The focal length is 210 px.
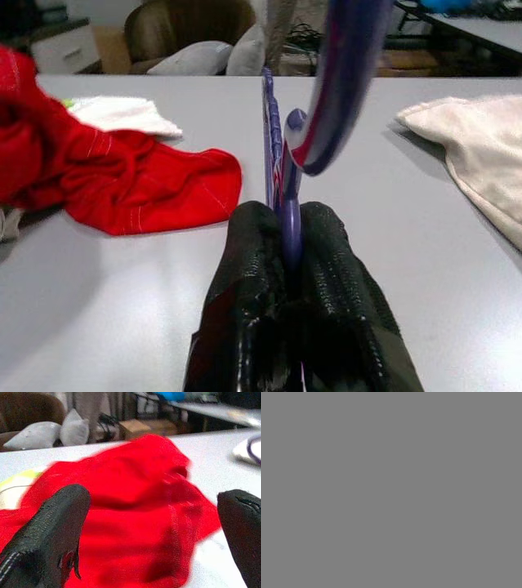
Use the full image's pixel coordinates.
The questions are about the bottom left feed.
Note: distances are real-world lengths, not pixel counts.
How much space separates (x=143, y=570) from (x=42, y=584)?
7.8 cm

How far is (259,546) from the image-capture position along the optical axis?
0.230ft

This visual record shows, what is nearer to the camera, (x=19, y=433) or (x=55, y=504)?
(x=55, y=504)

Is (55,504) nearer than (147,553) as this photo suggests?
Yes

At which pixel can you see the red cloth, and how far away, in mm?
[140,506], 152 mm

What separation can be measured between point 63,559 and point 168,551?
0.262ft

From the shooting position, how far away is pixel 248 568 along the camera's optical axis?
78 millimetres

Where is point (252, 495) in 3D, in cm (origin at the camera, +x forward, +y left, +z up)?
(8.0, -4.8, -0.2)

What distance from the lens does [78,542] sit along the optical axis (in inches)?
3.57

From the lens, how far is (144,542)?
0.135 metres

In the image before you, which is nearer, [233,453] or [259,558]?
[259,558]

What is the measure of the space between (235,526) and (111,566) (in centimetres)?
8.0

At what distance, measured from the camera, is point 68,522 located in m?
0.077

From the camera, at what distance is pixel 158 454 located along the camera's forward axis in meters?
0.173

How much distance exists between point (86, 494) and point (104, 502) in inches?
2.01

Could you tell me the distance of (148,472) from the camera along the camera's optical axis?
0.162 metres

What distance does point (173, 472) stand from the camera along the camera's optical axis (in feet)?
0.517

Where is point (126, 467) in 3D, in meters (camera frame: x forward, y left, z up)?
(0.169, 0.003, 0.018)
